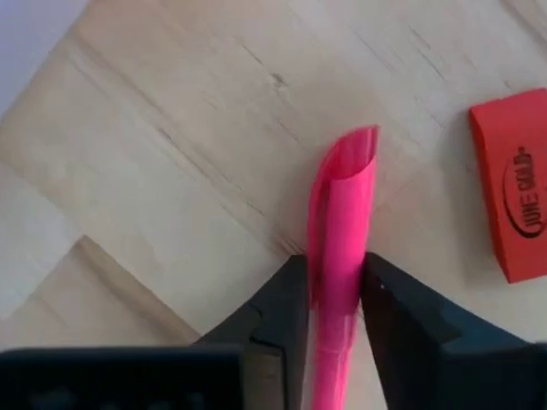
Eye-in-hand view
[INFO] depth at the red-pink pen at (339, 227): 83 mm.
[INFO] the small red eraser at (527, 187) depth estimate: 79 mm.
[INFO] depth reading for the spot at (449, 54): 81 mm.
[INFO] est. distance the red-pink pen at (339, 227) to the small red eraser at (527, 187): 44 mm.
